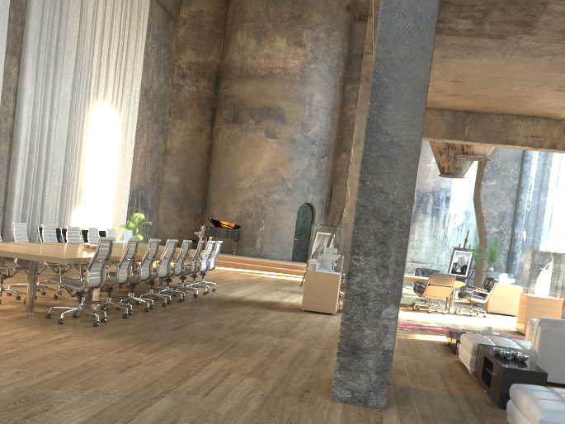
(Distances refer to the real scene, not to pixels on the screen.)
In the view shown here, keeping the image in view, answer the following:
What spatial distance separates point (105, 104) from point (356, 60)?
11.5 m

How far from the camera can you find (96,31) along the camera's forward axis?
20.1 meters

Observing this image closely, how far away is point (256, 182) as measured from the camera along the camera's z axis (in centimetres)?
2735

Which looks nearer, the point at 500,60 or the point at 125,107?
the point at 500,60

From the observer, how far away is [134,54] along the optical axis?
23191mm

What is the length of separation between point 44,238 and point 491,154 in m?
12.7

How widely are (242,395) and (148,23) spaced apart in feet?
69.4

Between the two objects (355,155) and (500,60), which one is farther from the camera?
(355,155)

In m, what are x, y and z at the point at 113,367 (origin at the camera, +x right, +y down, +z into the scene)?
(-1.43, 1.31, 5.99)

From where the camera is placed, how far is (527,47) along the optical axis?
29.7 ft

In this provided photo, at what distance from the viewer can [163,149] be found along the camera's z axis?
1098 inches

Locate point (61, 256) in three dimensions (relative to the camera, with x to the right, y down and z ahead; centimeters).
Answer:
(-246, 49, 798)

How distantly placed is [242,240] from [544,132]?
15699 millimetres

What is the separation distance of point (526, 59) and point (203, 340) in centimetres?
543

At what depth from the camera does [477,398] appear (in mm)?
6609

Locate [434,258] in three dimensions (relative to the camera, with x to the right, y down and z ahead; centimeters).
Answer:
(552, 172, 2658)

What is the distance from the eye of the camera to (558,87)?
10.8 metres

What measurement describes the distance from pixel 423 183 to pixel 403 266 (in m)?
21.3

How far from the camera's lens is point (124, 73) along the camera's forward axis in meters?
22.6

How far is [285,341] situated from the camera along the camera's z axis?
28.7ft

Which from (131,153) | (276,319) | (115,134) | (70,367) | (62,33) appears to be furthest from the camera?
(131,153)

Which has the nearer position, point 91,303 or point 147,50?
point 91,303

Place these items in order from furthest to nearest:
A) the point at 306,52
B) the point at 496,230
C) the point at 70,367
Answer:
the point at 306,52
the point at 496,230
the point at 70,367
